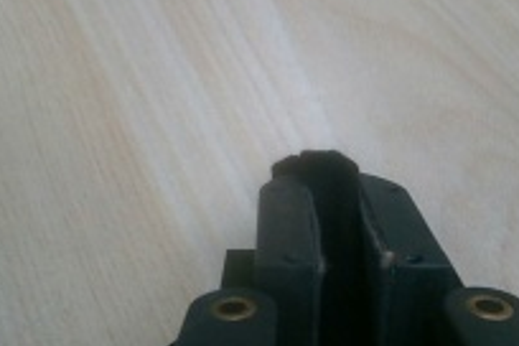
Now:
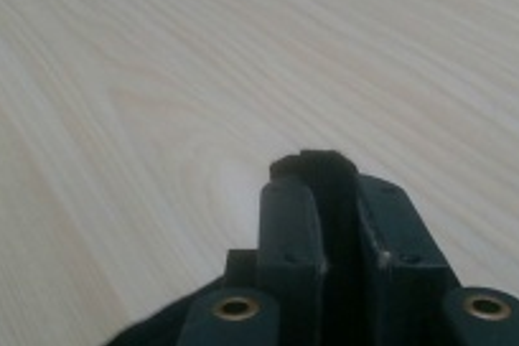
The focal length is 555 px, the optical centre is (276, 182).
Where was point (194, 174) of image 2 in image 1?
[457, 214]
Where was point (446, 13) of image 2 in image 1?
out of view
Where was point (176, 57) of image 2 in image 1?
out of view
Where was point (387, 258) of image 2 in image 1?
on the gripper
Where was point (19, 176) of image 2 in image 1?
[79, 128]
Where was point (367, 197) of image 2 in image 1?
on the gripper
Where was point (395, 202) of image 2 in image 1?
on the gripper
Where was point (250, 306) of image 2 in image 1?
on the gripper
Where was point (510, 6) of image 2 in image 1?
out of view
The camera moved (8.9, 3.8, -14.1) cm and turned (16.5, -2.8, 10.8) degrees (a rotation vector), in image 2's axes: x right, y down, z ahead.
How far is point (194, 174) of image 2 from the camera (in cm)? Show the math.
Same point in image 1: (457, 214)
Lens distortion: small
Corrected for the turn = (457, 214) rotated by (-16.5, 2.8, -10.8) degrees = (517, 342)
Disparity in x = 517 - 194 = 323 px
Pixels from centre = 517 - 276 = 241 px
Depth = (focal length * move right - pixels from centre * move ahead) / disparity = (555 * 8.9 - 241 * (-14.1)) / 323 = (4939.5 - (-3398.1)) / 323 = 8337.6 / 323 = 25.8 cm
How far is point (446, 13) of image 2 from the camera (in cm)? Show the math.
Same point in image 1: out of view, so can't triangulate
Estimated depth ≈ 30.1 cm
